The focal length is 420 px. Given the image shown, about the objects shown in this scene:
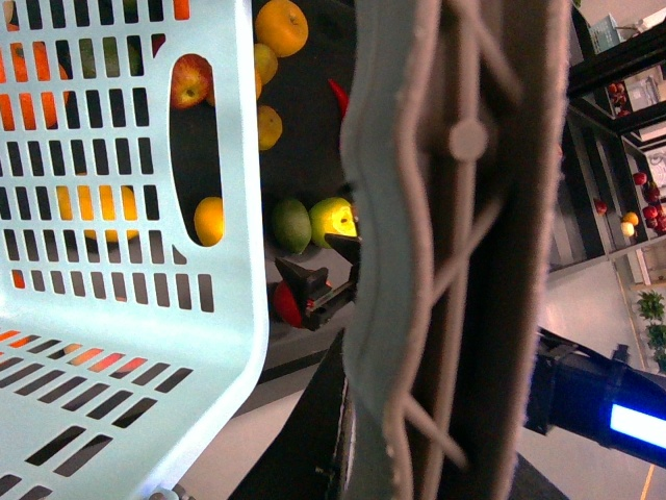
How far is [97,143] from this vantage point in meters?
0.25

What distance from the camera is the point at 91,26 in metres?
0.22

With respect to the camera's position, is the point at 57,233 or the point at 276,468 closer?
the point at 276,468

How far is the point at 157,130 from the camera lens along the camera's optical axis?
237 mm

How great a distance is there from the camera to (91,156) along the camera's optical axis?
0.800 feet

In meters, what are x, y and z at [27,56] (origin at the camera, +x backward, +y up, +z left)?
(-0.236, 0.114, 0.174)

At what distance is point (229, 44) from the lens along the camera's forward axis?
0.684 ft

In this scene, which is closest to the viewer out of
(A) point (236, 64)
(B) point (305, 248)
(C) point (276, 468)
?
(C) point (276, 468)

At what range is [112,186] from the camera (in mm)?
247

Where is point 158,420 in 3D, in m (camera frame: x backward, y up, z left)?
(-0.200, -0.080, 0.084)

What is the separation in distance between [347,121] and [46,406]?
0.760ft

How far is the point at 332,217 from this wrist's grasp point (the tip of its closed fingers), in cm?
48.6

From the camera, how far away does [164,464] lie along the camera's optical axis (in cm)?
17.6

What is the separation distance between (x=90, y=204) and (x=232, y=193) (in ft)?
0.34

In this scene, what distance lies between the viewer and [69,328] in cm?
27.7

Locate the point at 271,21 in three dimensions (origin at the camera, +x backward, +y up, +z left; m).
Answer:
(-0.592, 0.336, 0.088)

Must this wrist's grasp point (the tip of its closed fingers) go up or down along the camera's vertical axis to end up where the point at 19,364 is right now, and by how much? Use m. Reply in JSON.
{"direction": "down", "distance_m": 0.045}

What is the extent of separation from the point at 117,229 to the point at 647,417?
1.174 feet

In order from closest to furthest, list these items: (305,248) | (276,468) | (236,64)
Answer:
(276,468) → (236,64) → (305,248)

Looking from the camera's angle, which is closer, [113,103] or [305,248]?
[113,103]

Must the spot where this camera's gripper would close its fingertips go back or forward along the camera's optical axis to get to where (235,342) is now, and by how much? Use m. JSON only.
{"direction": "forward", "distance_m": 0.141}

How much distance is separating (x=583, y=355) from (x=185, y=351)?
0.920 feet

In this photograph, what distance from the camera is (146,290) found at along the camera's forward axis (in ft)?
0.86

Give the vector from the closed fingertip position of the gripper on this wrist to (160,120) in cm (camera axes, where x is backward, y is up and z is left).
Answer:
(-13.3, 9.8, 10.6)

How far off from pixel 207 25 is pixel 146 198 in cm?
10.7

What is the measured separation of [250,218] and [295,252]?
13.23 inches

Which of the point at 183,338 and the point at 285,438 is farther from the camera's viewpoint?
the point at 183,338
